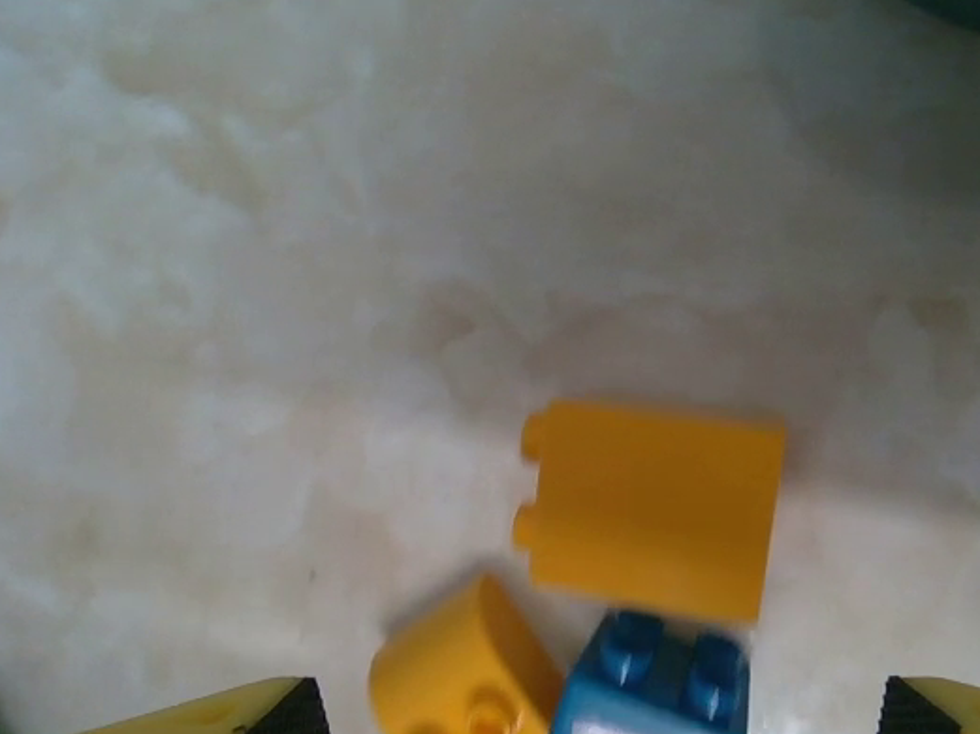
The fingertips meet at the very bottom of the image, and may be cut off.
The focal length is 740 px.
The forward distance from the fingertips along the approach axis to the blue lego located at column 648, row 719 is 21 millimetres.
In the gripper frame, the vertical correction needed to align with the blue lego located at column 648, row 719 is 24 millimetres down.
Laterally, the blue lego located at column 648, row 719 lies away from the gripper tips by 7 millimetres right.
